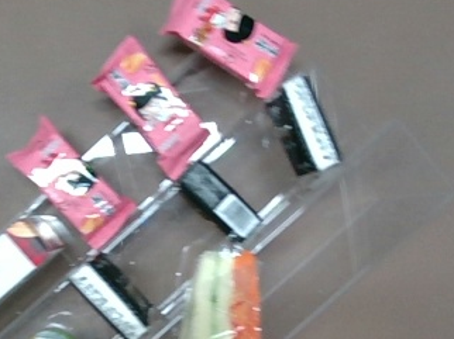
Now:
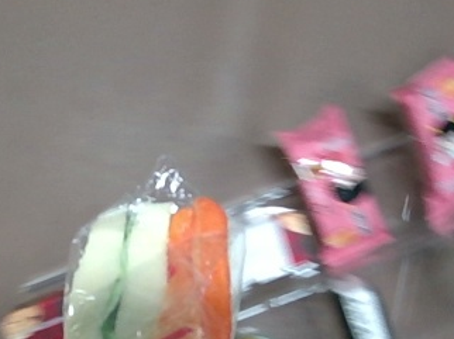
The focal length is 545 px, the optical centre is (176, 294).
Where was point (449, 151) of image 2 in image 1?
[156, 116]
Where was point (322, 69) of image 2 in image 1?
[44, 82]
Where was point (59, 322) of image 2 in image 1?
out of view
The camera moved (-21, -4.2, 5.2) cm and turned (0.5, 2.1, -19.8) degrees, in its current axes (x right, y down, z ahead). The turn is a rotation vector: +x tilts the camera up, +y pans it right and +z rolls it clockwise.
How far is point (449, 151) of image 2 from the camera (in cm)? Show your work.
Same point in image 1: (156, 116)
Lens distortion: small
Corrected for the turn = (156, 116) rotated by (-0.5, -2.1, 19.8) degrees = (197, 121)
Parallax in x = 197 - 449 = -252 px
Pixels from centre = 197 - 176 = 21 px
Depth = (focal length × move right - pixels from centre × move ahead) / parallax = (545 × (-21) - 21 × 5.2) / (-252) = (-11445 - 109.2) / (-252) = -11554.2 / (-252) = 45.9 cm
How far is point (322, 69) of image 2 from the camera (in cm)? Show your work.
Same point in image 1: (44, 82)
Lens distortion: small
Corrected for the turn = (44, 82) rotated by (-0.5, -2.1, 19.8) degrees = (103, 50)
Parallax in x = 103 - 322 = -219 px
Pixels from centre = 103 - 176 = -73 px
Depth = (focal length × move right - pixels from centre × move ahead) / parallax = (545 × (-21) - (-73) × 5.2) / (-219) = (-11445 - (-379.6)) / (-219) = -11065.4 / (-219) = 50.5 cm
